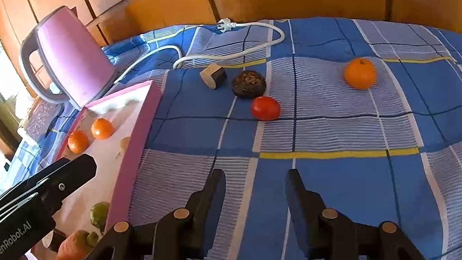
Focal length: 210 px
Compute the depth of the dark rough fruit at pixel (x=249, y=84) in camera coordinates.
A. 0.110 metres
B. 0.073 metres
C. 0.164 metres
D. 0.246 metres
D

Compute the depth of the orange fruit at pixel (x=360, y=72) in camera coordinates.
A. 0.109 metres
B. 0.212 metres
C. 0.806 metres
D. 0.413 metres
B

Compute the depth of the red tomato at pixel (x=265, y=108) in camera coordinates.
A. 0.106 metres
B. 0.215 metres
B

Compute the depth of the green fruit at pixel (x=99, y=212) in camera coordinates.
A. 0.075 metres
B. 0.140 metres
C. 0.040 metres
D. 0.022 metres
B

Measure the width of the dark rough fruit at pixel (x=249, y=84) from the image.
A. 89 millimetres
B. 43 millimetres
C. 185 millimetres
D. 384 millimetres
B

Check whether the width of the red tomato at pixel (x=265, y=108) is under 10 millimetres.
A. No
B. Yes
A

